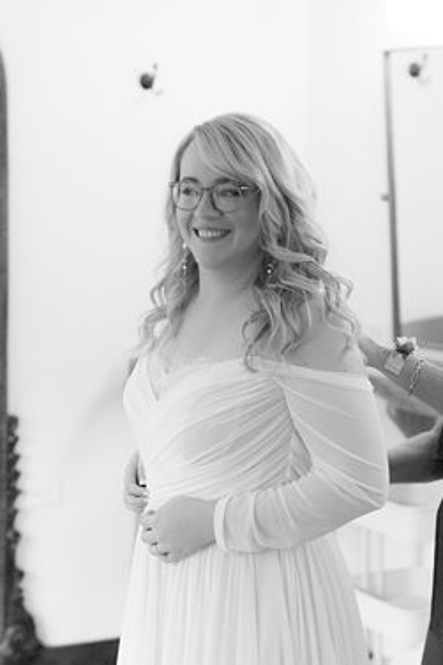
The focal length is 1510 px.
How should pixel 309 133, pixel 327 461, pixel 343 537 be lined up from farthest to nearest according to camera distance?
pixel 309 133 → pixel 343 537 → pixel 327 461

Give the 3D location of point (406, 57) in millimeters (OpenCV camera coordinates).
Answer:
(517, -764, 4285)

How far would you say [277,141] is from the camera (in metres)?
2.16

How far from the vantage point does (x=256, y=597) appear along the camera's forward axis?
2.15m

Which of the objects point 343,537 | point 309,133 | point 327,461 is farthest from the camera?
point 309,133

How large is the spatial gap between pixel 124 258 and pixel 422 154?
0.99m

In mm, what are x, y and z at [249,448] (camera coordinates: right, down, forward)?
(40, 167, 2158)

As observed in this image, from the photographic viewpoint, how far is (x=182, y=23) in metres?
4.75

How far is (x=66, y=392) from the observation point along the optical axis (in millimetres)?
4630

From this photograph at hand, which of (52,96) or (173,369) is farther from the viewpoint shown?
(52,96)

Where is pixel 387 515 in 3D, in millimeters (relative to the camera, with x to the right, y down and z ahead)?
(432, 478, 3907)

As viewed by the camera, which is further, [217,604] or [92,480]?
[92,480]

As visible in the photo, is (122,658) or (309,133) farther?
(309,133)

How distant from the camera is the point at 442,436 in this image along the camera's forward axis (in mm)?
2536

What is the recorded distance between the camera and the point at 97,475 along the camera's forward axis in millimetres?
4714

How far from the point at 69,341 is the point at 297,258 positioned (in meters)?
2.58

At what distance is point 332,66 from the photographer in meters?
4.89

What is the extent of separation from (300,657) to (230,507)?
0.80 feet

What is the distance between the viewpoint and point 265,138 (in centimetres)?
214

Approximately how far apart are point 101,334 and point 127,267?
0.74 ft

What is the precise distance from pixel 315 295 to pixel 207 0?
2830mm

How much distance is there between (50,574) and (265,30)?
186 cm

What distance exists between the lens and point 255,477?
2.16 m
